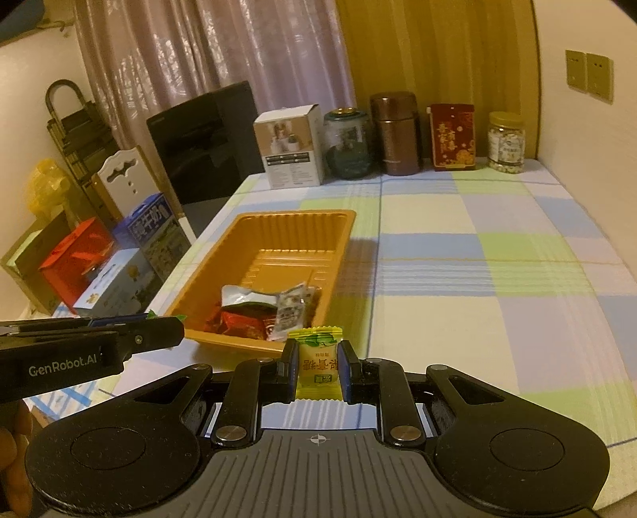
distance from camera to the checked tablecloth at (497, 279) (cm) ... 37.0
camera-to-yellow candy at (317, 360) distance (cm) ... 13.4
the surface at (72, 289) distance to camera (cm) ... 89.9
